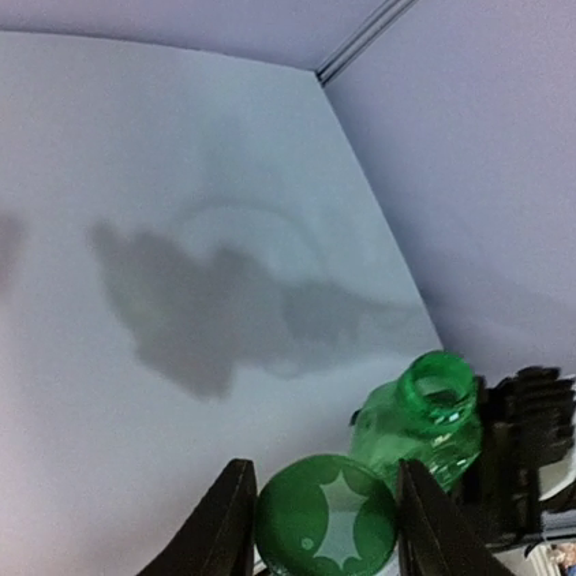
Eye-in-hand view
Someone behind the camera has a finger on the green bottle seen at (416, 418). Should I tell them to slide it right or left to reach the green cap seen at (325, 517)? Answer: left
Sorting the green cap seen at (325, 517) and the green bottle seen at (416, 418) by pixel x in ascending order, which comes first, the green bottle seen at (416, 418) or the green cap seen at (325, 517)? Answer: the green cap
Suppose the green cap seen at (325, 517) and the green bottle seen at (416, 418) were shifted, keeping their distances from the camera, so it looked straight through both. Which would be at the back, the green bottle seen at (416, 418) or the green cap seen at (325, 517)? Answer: the green bottle
